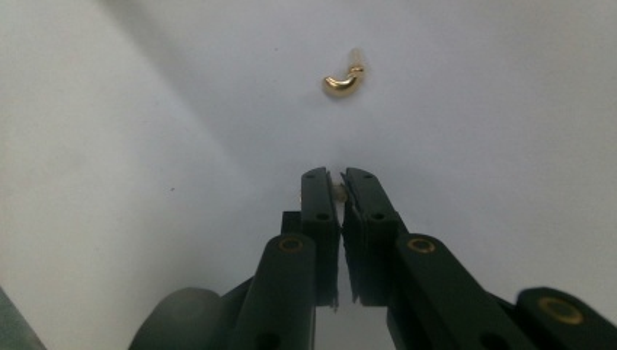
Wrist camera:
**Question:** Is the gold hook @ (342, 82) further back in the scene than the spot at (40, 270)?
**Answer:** no

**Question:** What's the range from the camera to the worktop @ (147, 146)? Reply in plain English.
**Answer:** The worktop @ (147, 146) lies at roughly 12.7 centimeters from the camera.

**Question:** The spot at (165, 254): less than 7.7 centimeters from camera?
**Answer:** no

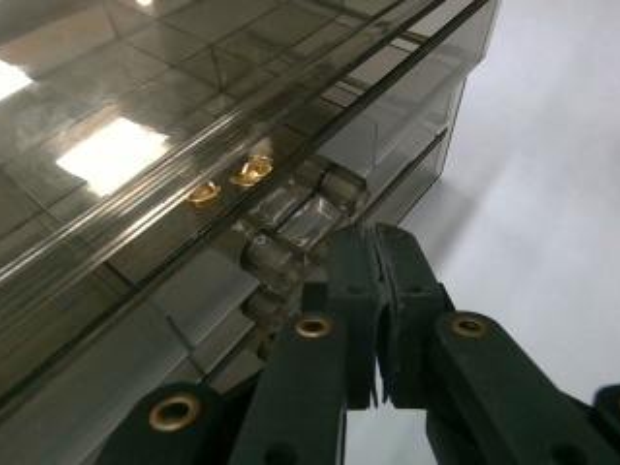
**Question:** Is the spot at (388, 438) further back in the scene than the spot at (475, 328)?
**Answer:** yes

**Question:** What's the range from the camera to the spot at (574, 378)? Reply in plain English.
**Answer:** The spot at (574, 378) lies at roughly 15.8 centimeters from the camera.

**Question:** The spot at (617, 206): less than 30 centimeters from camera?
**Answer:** yes

